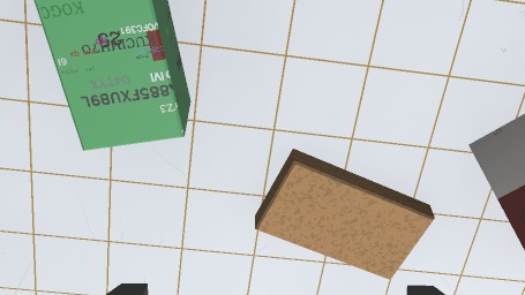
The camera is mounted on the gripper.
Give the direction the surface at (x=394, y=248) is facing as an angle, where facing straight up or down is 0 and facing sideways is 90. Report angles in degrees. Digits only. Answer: 0
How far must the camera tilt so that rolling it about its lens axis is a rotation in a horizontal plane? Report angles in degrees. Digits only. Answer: 29
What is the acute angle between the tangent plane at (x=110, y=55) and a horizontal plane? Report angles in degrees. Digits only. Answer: 0
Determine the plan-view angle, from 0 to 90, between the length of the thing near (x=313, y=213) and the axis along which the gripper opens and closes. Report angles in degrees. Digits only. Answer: 26
